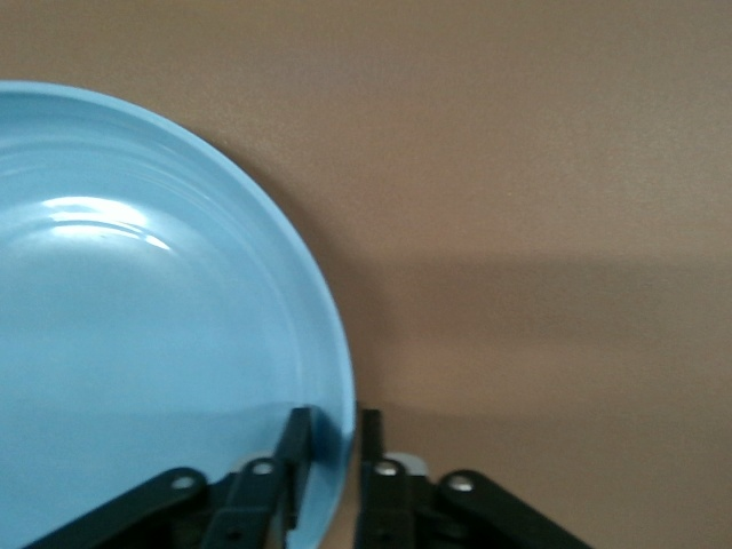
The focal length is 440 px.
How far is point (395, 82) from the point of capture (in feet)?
0.50

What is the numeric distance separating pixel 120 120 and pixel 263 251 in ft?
0.19

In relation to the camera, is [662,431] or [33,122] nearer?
[33,122]

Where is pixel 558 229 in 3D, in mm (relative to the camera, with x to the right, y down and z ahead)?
(68, -17, 157)

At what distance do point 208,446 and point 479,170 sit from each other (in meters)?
0.14

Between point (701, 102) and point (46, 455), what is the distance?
0.27 m

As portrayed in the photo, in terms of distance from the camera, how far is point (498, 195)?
0.16 metres

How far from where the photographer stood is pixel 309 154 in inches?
6.11

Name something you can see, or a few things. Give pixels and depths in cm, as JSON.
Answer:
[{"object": "blue plate", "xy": [149, 342], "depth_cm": 15.9}]

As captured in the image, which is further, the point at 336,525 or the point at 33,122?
the point at 336,525

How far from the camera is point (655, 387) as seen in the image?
0.16 metres

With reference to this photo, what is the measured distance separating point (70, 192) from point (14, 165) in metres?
0.02

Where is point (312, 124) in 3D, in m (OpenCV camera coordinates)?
(-0.020, -0.053, 0.154)

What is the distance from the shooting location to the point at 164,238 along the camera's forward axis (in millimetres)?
154

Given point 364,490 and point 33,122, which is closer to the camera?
point 364,490

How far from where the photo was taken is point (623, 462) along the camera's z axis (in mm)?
167

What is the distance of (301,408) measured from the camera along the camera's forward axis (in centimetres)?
16.0

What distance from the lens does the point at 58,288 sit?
0.16 meters
